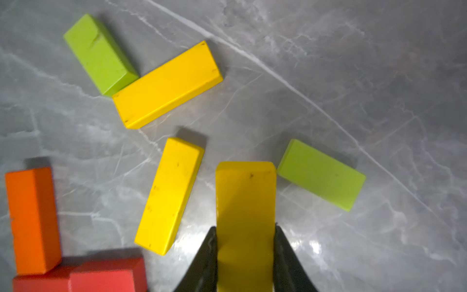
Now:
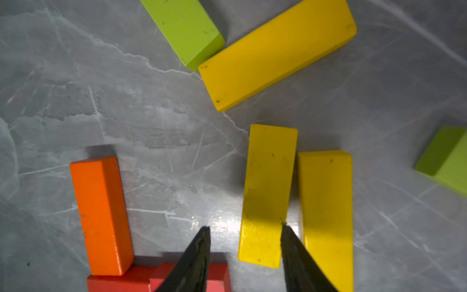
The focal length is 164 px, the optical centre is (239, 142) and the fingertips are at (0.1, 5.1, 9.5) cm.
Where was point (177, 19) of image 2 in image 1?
[96, 61]
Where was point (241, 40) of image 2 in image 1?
[143, 77]
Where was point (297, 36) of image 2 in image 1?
[181, 76]
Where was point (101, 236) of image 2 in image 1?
[28, 238]
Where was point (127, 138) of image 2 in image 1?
[61, 151]
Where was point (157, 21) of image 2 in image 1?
[82, 62]
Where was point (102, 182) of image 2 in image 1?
[32, 188]
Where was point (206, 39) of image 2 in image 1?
[118, 76]
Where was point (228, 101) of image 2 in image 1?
[134, 121]
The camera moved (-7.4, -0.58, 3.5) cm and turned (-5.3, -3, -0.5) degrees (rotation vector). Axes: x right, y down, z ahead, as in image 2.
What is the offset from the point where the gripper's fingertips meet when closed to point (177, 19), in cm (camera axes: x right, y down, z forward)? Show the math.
Same point in image 1: (96, 61)
Lens distortion: small
With the camera's turn undone = (96, 61) rotated by (5.3, 3, 0.5) degrees = (105, 44)
Parallax in x = 105 − 177 = -72 px
Pixels from centre = 105 − 239 = -134 px
Depth = (focal length × move right − pixels from centre × move ahead) / parallax = (164 × (-7.4) − (-134) × 3.5) / (-72) = (-1213.6 − (-469)) / (-72) = -744.6 / (-72) = 10.3 cm
Right of the camera ≈ -4.0 cm
Down from the camera ≈ -7.2 cm
Offset = (right, down, depth) − fingertips = (-4.0, -7.2, 10.3) − (0.1, 5.1, 9.5) = (-4.1, -12.3, 0.8) cm
Between the fingers? no
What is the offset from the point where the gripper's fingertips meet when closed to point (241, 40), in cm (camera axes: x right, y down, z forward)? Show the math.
Same point in image 1: (143, 77)
Lens distortion: small
With the camera's turn undone = (143, 77) rotated by (5.3, 3, 0.5) degrees = (151, 60)
Parallax in x = 151 − 241 = -90 px
Pixels from centre = 151 − 239 = -88 px
Depth = (focal length × move right − pixels from centre × move ahead) / parallax = (164 × (-7.4) − (-88) × 3.5) / (-90) = (-1213.6 − (-308)) / (-90) = -905.6 / (-90) = 10.1 cm
Right of the camera ≈ 0.1 cm
Down from the camera ≈ -5.9 cm
Offset = (right, down, depth) − fingertips = (0.1, -5.9, 10.1) − (0.1, 5.1, 9.5) = (0.0, -11.0, 0.6) cm
Between the fingers? no
